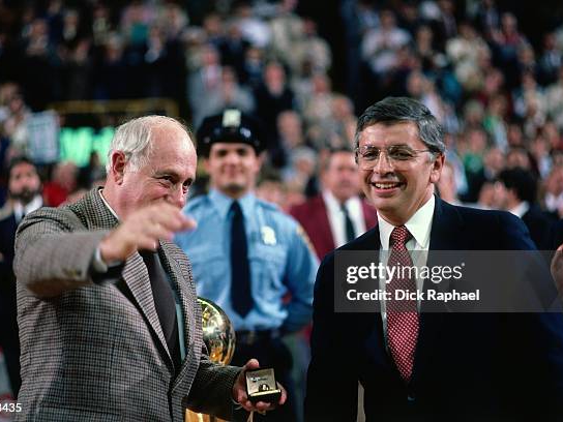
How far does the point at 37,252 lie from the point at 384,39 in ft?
47.9

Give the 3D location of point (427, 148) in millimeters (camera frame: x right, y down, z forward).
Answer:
(540, -231, 3635)

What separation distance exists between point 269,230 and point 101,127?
30.4ft

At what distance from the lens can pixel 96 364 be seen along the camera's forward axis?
3107 mm

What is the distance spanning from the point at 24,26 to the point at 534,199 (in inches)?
454

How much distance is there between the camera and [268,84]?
15.1 metres

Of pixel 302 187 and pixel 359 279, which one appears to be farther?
pixel 302 187

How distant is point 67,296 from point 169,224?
64 cm

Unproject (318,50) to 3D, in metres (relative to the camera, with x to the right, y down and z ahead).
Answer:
(0.63, -2.74, 16.82)

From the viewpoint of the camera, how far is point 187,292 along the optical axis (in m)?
3.58

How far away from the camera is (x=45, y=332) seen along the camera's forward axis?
313 cm

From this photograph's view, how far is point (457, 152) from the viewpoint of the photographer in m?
14.3

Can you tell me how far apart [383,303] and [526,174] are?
3.93 meters

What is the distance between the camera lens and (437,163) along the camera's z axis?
3.70 metres

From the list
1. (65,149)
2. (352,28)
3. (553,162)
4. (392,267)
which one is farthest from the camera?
(352,28)

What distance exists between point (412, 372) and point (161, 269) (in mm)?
952

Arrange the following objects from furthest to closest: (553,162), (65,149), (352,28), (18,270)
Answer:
(352,28) > (65,149) > (553,162) > (18,270)

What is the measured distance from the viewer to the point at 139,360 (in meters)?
3.19

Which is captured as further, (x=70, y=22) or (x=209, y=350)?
(x=70, y=22)

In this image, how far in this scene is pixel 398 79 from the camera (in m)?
16.1

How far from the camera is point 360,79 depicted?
56.1 feet

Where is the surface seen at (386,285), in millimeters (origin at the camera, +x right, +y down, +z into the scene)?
(379, 270, 3554)

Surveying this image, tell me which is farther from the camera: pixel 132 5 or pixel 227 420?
pixel 132 5
